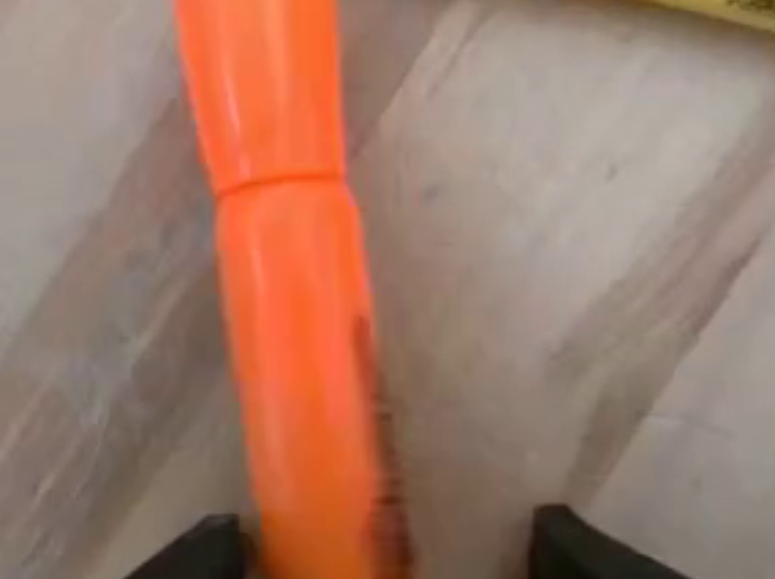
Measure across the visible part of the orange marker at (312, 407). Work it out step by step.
Actual size ≈ 1.3 cm
Endpoints: (244, 417), (378, 398)
Size in pixels = sqrt((378 - 244)^2 + (417 - 398)^2) = 135 px
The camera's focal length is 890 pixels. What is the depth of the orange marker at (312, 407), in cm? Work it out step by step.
Depth = focal length * actual size / size in pixels = 890 * 1.3 / 135 = 8.6 cm
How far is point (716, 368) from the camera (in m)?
0.087
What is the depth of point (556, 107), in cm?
8.9
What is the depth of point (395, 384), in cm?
9.4
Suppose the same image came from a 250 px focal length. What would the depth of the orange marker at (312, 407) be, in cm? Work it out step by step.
Depth = focal length * actual size / size in pixels = 250 * 1.3 / 135 = 2.4 cm
